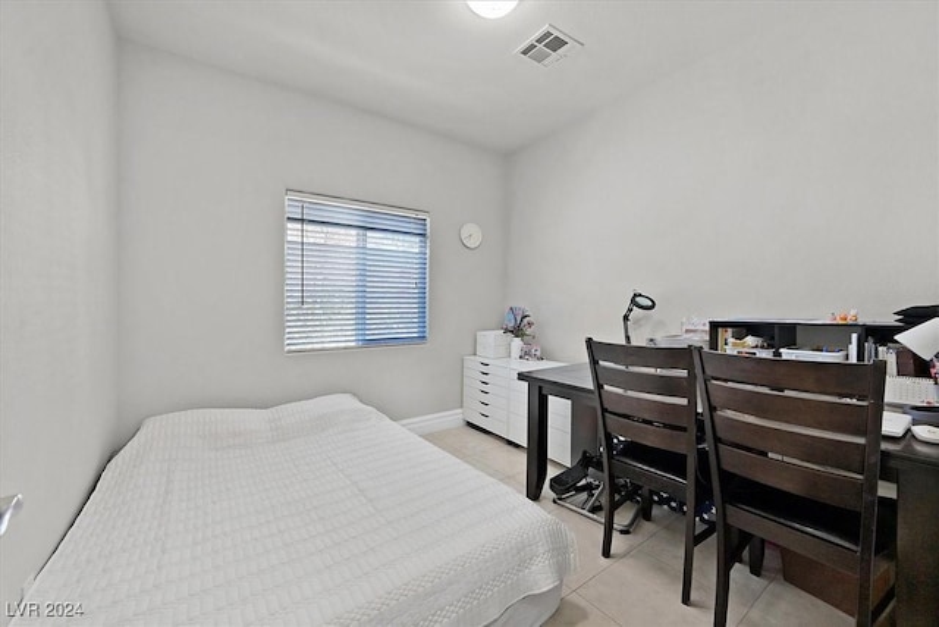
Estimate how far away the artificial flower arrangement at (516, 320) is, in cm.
356.4
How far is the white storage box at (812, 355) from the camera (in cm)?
171.8
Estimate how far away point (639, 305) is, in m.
2.616
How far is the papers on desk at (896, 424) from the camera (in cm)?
122.9
